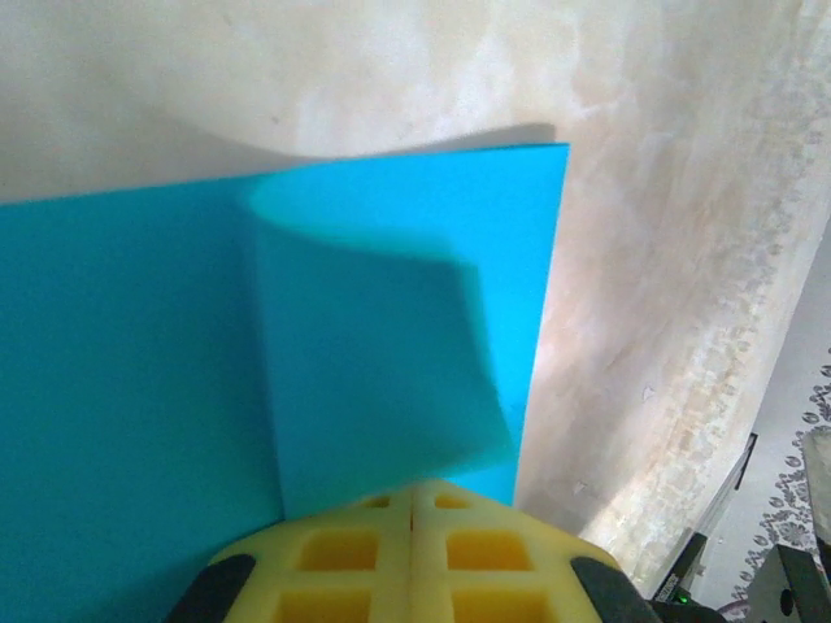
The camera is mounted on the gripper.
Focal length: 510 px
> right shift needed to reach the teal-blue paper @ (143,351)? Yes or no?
No.
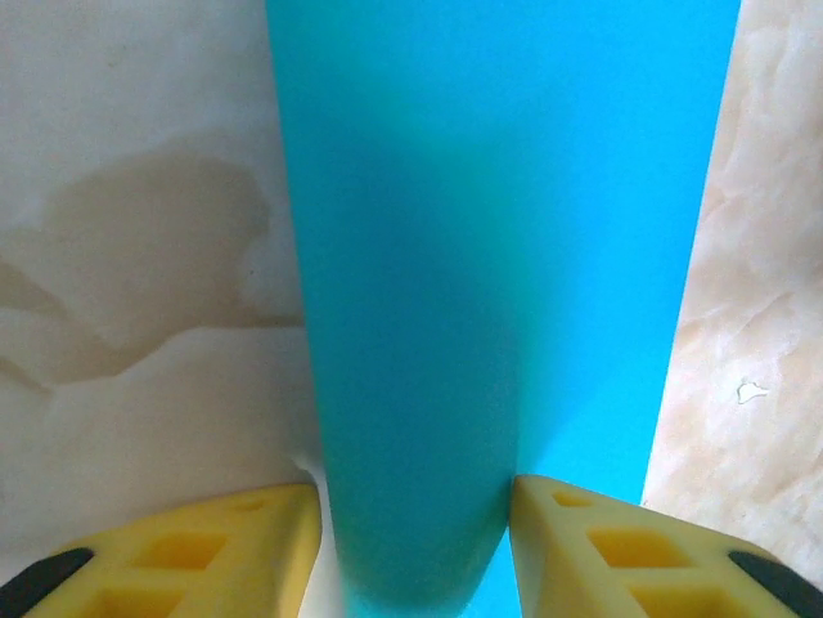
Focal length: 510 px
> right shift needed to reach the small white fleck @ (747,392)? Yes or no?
Yes.
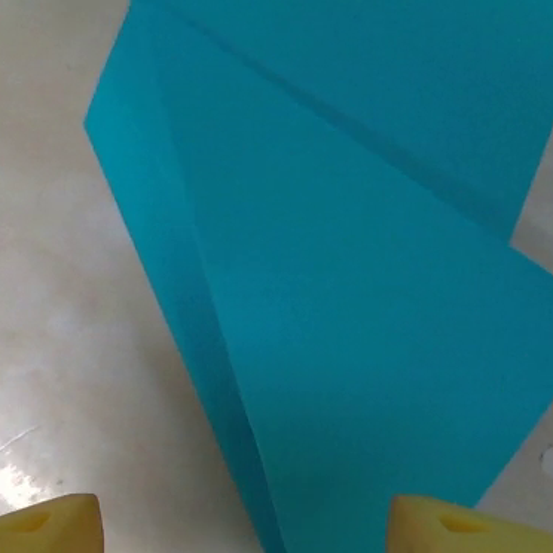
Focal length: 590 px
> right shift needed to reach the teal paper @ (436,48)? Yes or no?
Yes.
